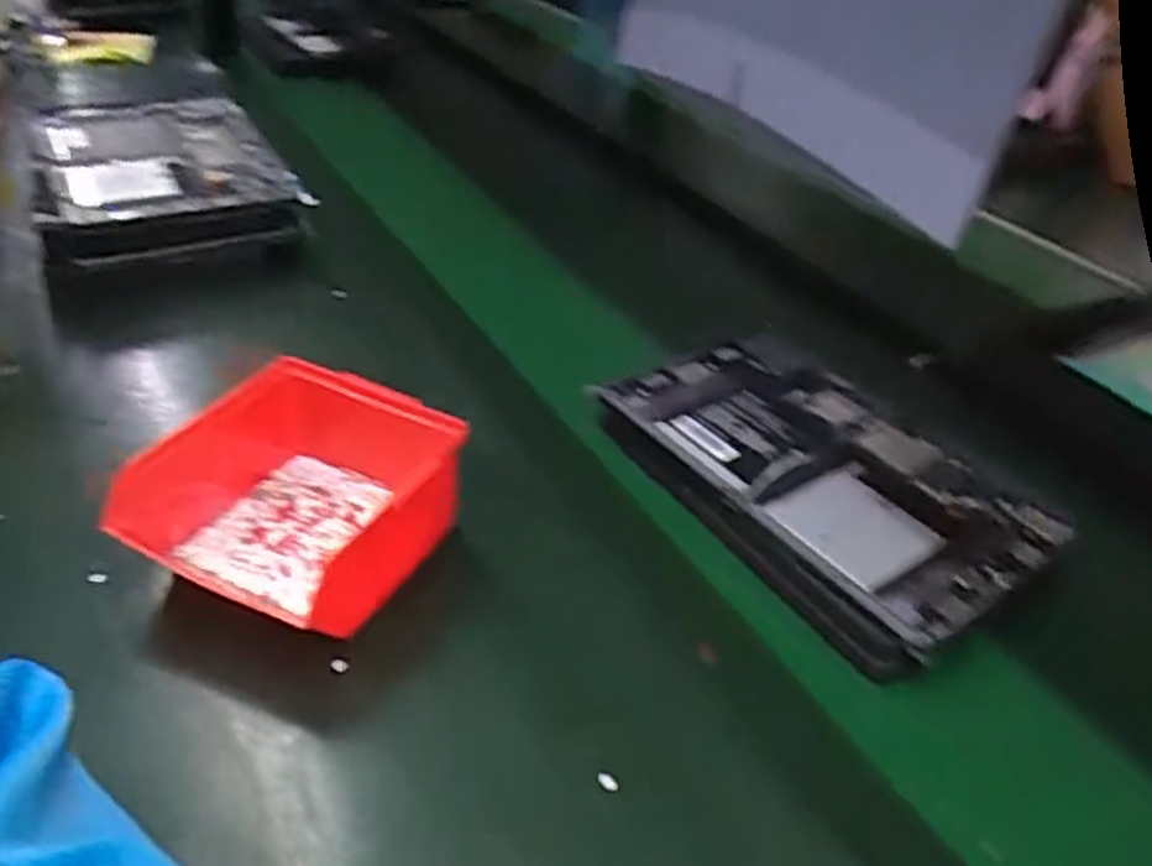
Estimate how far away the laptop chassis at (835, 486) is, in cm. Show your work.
Edge pixels: (700, 351), (985, 616)
True span ≈ 23.7 cm
Span in the image = √((985 - 700)² + (616 - 351)²) = 389 px
Focal length ≈ 890 px
Distance from the camera = focal length · true span / span in the image = 890 · 23.7 / 389 = 54.2 cm
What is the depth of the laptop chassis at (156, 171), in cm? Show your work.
Edge pixels: (34, 229), (316, 199)
True span ≈ 24.8 cm
Span in the image = √((316 - 34)² + (229 - 199)²) = 284 px
Distance from the camera = focal length · true span / span in the image = 890 · 24.8 / 284 = 77.7 cm
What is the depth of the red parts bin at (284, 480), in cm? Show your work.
Edge pixels: (171, 431), (434, 548)
True span ≈ 14.8 cm
Span in the image = √((434 - 171)² + (548 - 431)²) = 288 px
Distance from the camera = focal length · true span / span in the image = 890 · 14.8 / 288 = 45.7 cm
